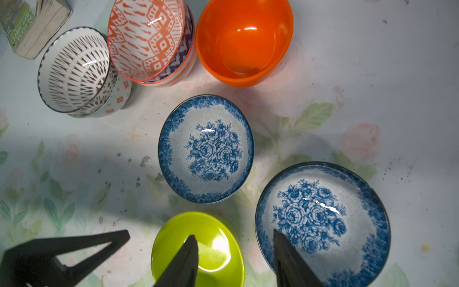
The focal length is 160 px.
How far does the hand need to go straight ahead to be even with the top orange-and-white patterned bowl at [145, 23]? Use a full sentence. The top orange-and-white patterned bowl at [145, 23] lies ahead of the gripper tips, along the gripper axis, by 21.3 cm.
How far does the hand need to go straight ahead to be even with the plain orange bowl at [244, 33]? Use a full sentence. The plain orange bowl at [244, 33] lies ahead of the gripper tips, along the gripper axis, by 20.7 cm.
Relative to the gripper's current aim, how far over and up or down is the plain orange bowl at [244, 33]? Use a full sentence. Relative to where the gripper currently aims, the plain orange bowl at [244, 33] lies 1.6 cm to the right and 12.2 cm up.
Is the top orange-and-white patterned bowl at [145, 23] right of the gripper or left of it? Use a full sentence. Compared with the jaws, the top orange-and-white patterned bowl at [145, 23] is off to the left.
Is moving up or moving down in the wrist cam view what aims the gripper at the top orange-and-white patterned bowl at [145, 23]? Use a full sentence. To point right at the top orange-and-white patterned bowl at [145, 23], the image-frame shift for the gripper is up.
